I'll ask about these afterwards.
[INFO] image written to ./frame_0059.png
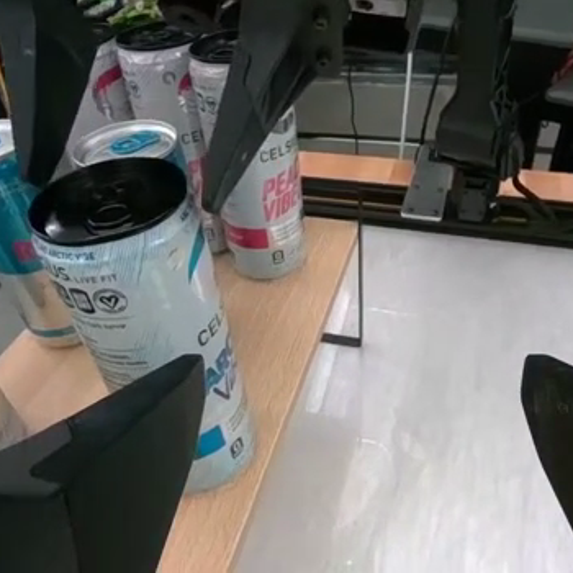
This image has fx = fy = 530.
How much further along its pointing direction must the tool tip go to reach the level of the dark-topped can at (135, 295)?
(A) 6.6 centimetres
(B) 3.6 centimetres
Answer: A
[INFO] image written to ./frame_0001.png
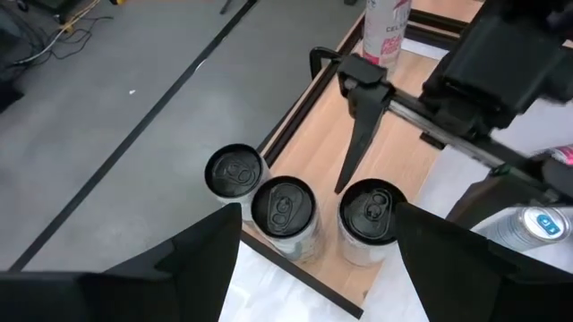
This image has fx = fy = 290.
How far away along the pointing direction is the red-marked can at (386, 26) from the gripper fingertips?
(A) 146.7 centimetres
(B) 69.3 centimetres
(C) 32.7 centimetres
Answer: C
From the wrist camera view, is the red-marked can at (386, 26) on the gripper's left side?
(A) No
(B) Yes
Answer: A
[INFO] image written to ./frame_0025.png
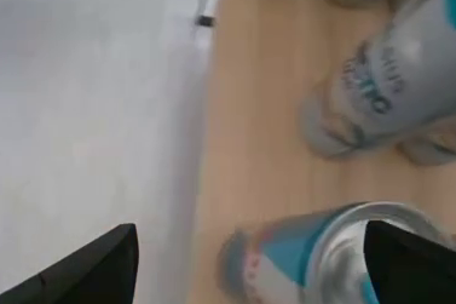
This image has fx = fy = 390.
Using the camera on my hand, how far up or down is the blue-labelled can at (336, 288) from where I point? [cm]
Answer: down: 1.8 centimetres
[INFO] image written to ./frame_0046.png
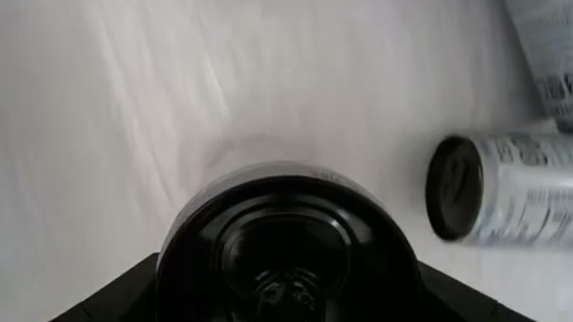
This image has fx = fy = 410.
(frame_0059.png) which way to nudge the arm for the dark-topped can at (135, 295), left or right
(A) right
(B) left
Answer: B
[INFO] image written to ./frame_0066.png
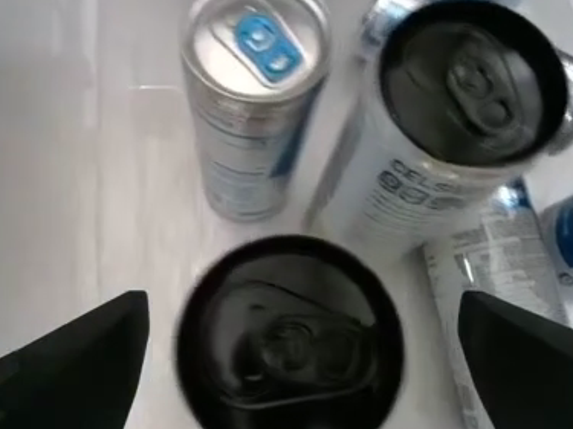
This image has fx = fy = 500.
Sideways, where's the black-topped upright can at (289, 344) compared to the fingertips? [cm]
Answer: left: 0.2 centimetres
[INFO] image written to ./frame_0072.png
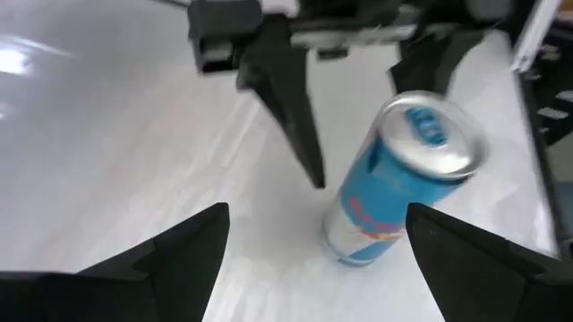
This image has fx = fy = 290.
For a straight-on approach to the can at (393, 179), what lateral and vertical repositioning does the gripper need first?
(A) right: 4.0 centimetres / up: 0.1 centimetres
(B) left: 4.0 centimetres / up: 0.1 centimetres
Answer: A
